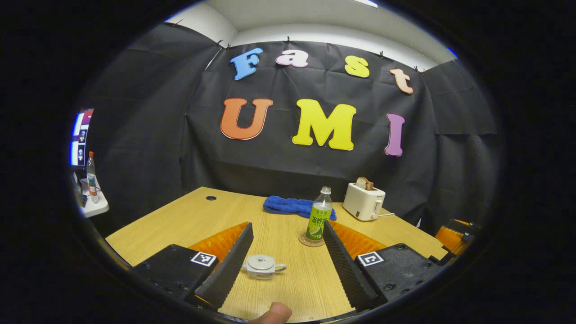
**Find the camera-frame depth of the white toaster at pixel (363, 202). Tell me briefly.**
Estimated at 0.532 m.

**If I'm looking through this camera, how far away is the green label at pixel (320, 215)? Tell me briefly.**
Roughly 0.369 m.

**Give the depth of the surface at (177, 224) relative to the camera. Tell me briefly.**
The surface at (177, 224) sits about 0.341 m away.

